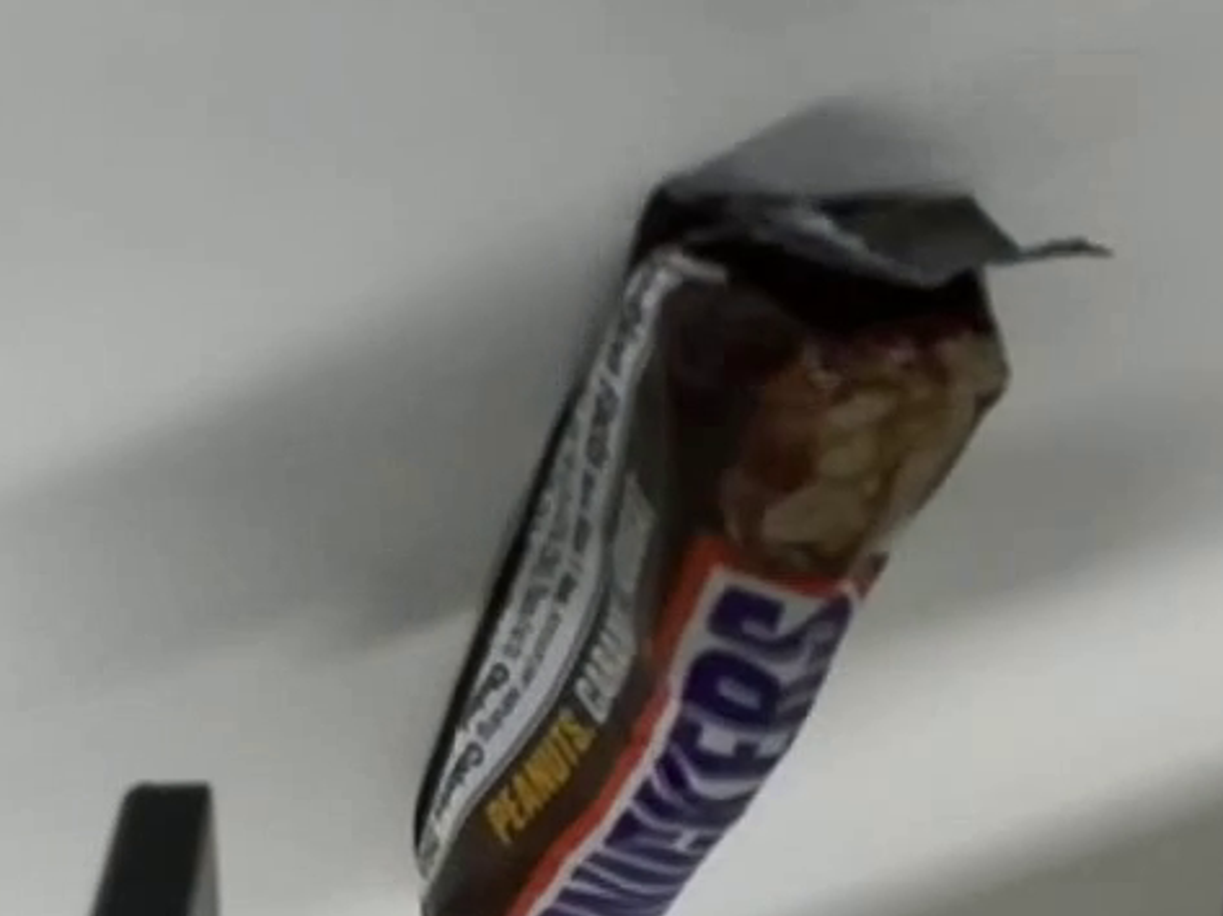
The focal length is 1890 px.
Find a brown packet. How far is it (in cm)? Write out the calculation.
Location: (701, 606)
Endpoints: (525, 499), (832, 666)
Apparent size = sqrt((832 - 525)**2 + (666 - 499)**2) = 349 px
True size ~ 3.6 cm
Distance from the camera = focal length * true size / apparent size = 1890 * 3.6 / 349 = 19.5 cm
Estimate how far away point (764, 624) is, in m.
0.179
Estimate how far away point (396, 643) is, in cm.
21.2
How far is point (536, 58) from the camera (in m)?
0.147
